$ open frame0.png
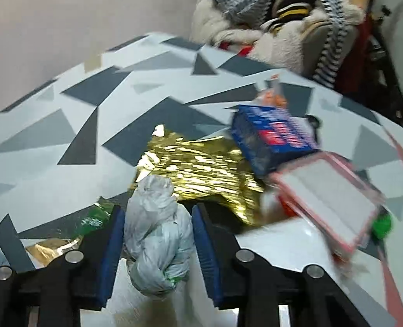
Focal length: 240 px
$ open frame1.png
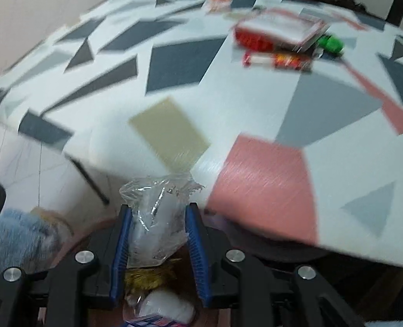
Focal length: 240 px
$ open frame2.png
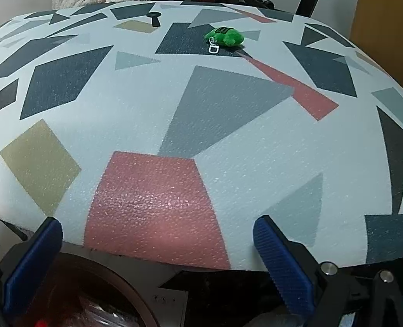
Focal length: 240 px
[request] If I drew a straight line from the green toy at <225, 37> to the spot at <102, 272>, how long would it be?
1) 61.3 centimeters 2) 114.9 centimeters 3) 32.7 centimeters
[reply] 3
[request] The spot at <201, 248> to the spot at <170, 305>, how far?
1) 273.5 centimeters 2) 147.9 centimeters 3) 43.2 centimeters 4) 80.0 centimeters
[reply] 3
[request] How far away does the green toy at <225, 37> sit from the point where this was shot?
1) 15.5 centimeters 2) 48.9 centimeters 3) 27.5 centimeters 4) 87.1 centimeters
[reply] 3
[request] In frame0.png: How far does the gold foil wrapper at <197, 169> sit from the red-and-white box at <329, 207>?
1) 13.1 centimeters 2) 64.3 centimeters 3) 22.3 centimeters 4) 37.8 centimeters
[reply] 1
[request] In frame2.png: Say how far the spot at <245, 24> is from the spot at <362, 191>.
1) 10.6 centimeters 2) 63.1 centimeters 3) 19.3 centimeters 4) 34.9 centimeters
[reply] 4
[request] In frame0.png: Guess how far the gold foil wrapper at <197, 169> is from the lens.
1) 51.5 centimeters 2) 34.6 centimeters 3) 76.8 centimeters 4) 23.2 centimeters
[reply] 4
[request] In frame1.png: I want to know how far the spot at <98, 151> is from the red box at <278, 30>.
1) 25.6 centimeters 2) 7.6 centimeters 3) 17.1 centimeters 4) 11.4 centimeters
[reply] 1
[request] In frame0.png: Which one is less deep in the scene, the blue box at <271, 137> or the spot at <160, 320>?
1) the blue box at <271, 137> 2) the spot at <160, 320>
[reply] 2
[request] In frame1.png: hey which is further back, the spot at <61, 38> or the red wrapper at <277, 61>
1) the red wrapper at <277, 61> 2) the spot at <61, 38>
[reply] 2
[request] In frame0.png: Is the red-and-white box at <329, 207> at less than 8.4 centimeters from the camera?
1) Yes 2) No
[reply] 2
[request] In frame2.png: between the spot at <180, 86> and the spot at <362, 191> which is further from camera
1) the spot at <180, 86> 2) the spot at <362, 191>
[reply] 1
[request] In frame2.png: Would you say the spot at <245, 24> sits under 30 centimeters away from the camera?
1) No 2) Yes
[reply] 1
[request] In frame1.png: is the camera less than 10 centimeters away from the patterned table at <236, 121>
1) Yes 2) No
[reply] 2
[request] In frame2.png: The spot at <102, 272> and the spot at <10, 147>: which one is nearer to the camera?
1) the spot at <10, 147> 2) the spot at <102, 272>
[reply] 1
